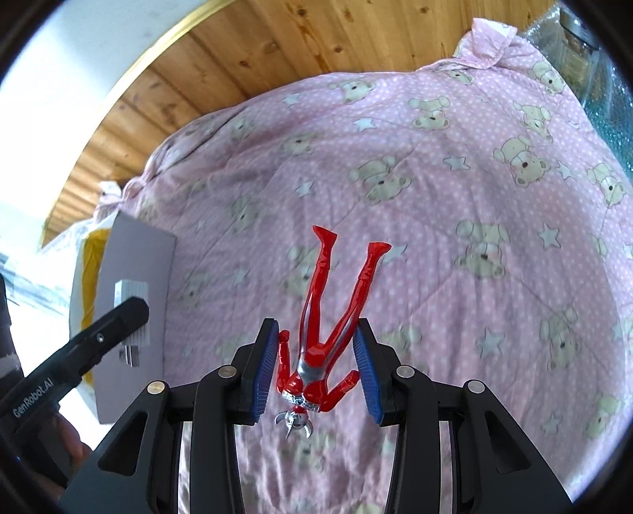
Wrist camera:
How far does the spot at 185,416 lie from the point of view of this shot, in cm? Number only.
6.3
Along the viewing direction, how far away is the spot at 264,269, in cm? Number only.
27.4
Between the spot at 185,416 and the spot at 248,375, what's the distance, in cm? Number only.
2.9
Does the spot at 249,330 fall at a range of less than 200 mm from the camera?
nope
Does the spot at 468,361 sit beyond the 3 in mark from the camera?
yep
